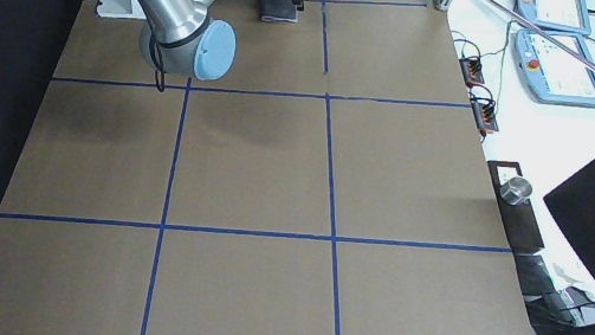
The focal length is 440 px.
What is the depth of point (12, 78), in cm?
123.8
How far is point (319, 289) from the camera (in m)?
0.94
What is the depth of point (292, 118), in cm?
119.6
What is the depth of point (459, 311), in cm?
91.8
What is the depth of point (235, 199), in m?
1.06
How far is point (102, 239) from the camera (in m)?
1.00
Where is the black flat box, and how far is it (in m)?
(519, 223), 1.066 m
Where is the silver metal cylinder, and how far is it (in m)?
(516, 191), 1.093 m
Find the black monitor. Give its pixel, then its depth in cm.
(589, 205), 87.9 cm
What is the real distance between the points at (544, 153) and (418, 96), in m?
0.41
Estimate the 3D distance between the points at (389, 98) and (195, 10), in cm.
67.8
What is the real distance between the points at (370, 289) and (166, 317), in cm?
44.1
